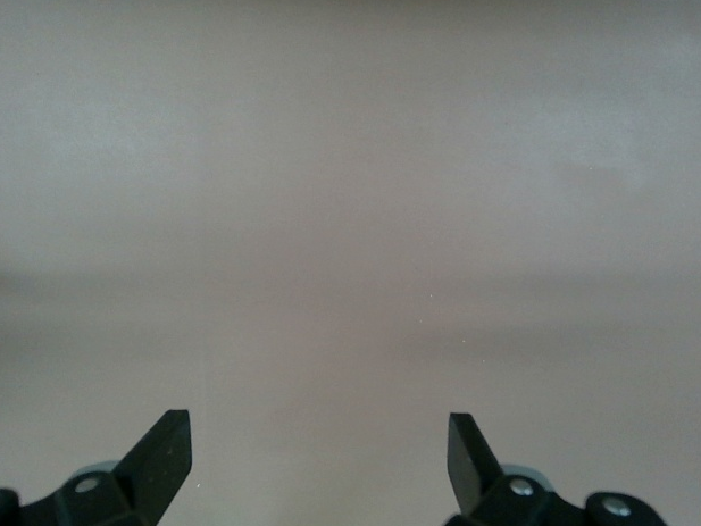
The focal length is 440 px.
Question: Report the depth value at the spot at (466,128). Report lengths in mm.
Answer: I'd say 553 mm.

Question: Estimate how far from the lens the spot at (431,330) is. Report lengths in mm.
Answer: Roughly 598 mm from the viewpoint.

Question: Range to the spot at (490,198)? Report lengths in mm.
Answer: 570 mm or so.

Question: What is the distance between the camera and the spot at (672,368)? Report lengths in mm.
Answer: I'd say 622 mm.

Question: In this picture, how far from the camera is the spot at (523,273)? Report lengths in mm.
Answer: I'd estimate 589 mm.

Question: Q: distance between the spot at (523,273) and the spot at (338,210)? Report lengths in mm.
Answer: Straight line: 262 mm.

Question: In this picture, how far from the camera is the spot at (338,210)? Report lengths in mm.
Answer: 565 mm from the camera.

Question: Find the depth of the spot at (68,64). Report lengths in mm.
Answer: Roughly 522 mm.

